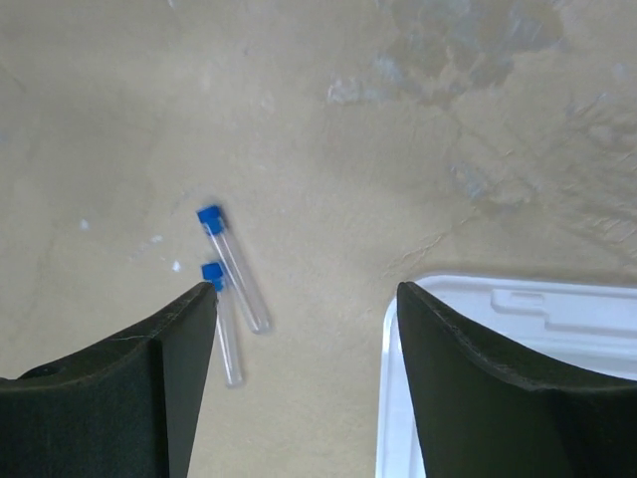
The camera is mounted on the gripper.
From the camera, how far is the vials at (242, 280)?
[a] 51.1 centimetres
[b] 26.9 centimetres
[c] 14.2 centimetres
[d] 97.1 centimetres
b
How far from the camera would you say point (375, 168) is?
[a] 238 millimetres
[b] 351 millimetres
a
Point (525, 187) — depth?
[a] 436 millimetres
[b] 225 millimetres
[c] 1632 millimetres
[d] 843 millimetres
b
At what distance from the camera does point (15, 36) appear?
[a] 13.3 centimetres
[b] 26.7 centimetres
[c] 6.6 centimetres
b
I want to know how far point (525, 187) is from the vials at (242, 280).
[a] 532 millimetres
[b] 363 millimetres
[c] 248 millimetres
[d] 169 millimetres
d
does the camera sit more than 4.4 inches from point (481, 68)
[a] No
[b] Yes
b
